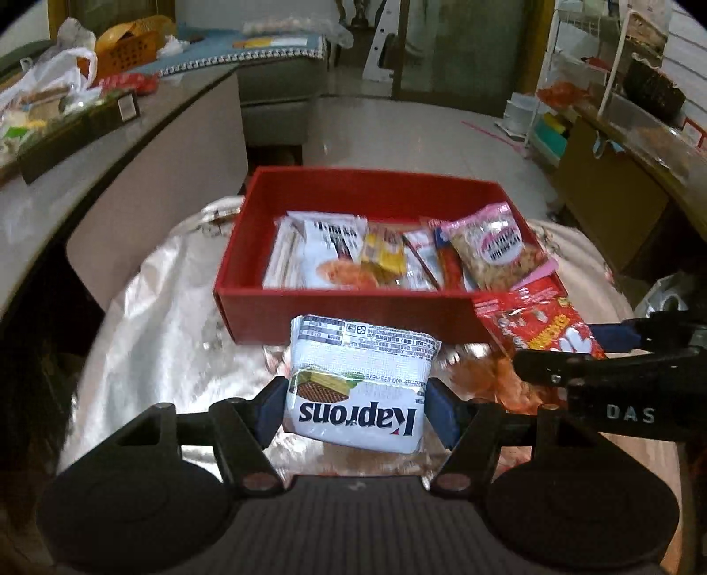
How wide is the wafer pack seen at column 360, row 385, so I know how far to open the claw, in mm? I'd put it at 60 mm.
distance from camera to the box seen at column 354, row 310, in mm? It's 236 mm away.
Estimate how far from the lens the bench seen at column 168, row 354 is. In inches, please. That's 10.0 in.
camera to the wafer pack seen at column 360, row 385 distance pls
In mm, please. Estimated at 140 mm.
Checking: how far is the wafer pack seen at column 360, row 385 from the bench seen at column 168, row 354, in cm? 20.3 cm or so.
